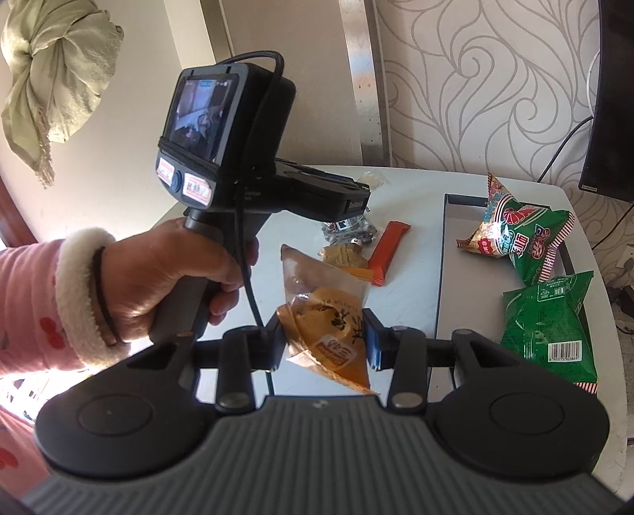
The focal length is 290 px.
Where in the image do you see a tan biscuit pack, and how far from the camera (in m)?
(345, 256), 0.347 m

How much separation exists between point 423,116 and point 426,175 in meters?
0.159

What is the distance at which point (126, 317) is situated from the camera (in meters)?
0.149

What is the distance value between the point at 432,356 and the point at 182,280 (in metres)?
0.152

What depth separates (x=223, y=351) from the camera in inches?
3.04

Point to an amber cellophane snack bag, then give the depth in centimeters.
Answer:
[323,313], 11.8 centimeters

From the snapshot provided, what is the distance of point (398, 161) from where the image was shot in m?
0.671

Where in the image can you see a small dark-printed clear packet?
[349, 232]

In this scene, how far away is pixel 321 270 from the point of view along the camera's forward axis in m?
0.138

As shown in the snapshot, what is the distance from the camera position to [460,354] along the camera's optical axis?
0.239ft

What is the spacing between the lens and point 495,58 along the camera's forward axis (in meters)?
0.413

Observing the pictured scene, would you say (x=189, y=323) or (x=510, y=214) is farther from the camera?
(x=510, y=214)

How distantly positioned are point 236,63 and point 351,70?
18.79 inches

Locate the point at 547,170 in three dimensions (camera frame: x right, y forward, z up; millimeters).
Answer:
(475, 470, 154)

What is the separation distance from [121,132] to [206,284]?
0.641 meters

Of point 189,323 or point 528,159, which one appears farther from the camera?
point 528,159

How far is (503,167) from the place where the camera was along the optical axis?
0.560 m

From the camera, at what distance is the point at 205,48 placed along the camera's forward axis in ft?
2.043

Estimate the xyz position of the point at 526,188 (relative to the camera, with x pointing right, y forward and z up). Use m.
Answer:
(0.380, 0.441, 0.102)

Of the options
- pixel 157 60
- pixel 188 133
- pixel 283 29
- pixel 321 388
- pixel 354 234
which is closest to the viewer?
pixel 188 133

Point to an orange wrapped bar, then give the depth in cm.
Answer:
(386,252), 37.2 cm
